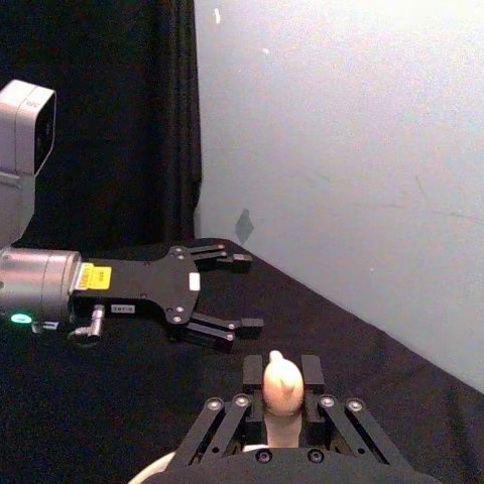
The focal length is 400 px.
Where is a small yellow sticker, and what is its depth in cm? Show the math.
Position in the image: (94, 277)
Endpoints: (79, 276), (110, 276)
Apparent size = 110 − 79 = 31 px
Real size ≈ 2.4 cm
Depth = focal length × real size / apparent size = 400 × 2.4 / 31 = 31.0 cm
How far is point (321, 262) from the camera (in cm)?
63.5
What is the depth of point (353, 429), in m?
0.121
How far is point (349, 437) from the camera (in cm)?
11.8
